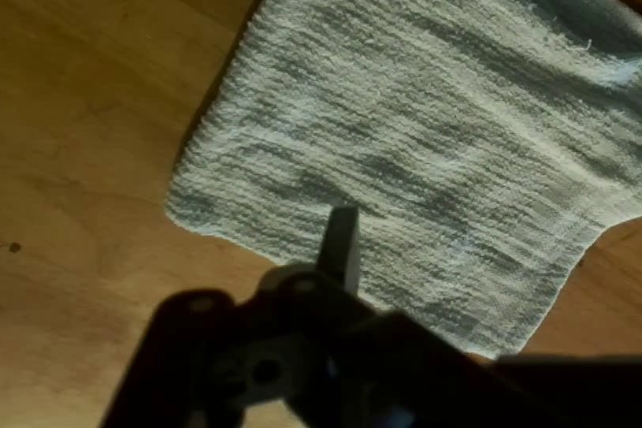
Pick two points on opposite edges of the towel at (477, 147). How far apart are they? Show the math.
True span ≈ 21.2 cm
Endpoints: (253, 15), (610, 226)
Span in pixels = √((610 − 253)² + (226 − 15)²) = 415 px
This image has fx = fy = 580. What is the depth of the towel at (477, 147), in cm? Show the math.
Distance = focal length × true span / span in pixels = 580 × 21.2 / 415 = 29.6 cm
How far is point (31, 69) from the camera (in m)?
0.257
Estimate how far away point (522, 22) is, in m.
0.259
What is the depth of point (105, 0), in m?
0.250
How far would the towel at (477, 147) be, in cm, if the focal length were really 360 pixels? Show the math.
Distance = focal length × true span / span in pixels = 360 × 21.2 / 415 = 18.4 cm
